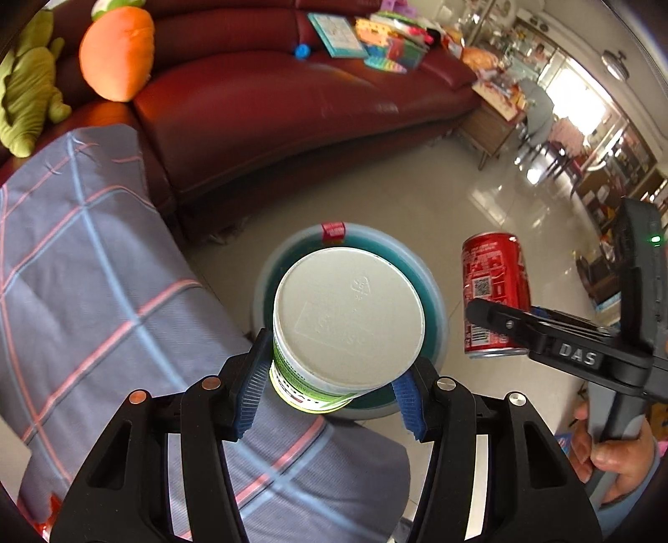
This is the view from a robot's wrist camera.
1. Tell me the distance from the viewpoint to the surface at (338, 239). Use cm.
The depth is 33.3 centimetres.
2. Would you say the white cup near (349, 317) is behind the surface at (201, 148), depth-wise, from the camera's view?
no
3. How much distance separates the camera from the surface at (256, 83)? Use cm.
That's 49.1 centimetres.
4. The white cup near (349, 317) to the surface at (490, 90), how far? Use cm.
177.4 centimetres or so.
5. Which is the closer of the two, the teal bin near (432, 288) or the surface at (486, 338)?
The surface at (486, 338), it seems.
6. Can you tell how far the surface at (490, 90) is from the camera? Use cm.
Somewhere near 102.5 centimetres.
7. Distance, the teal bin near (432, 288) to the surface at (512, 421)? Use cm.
27.7 centimetres or so.
